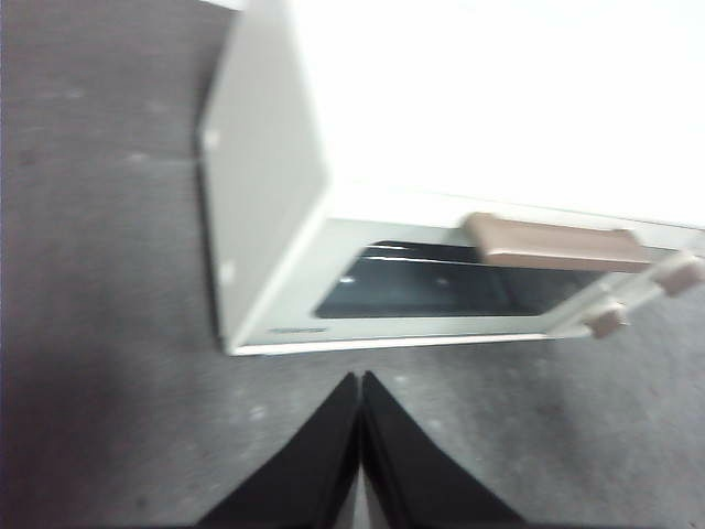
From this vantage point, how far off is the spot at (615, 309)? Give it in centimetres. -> 44.3
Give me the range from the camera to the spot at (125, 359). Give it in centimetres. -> 32.7
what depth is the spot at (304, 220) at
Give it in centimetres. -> 23.2
